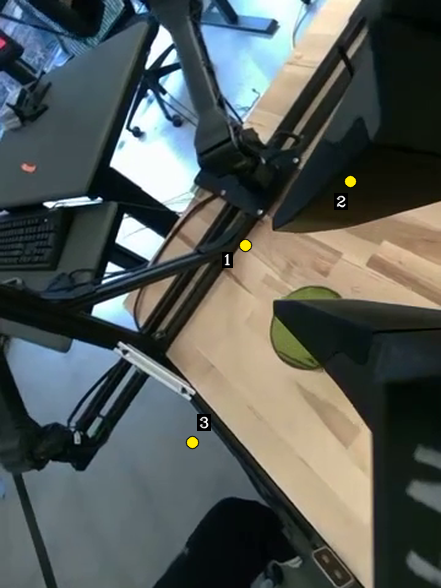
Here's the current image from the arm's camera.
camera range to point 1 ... 720 millimeters
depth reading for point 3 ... 1701 millimeters
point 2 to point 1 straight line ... 652 millimeters
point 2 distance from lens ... 72 millimeters
